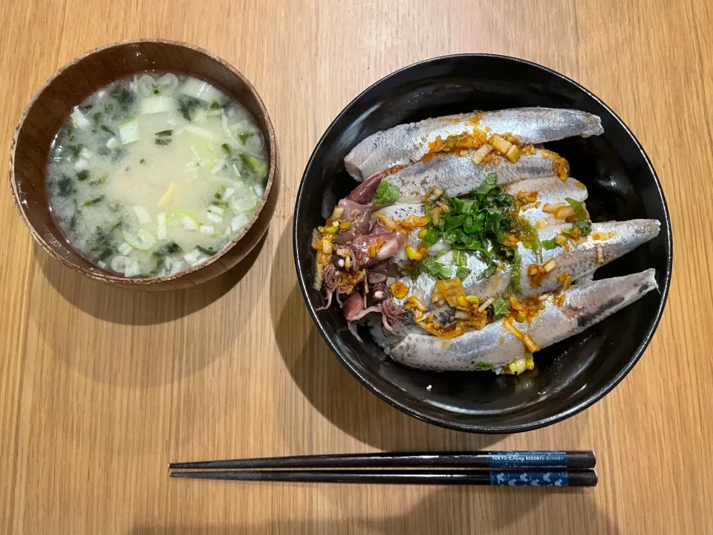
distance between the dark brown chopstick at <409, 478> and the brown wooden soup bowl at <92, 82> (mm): 259
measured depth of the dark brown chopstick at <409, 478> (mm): 318
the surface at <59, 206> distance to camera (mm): 324
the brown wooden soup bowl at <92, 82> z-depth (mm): 325
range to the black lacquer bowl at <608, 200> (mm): 311
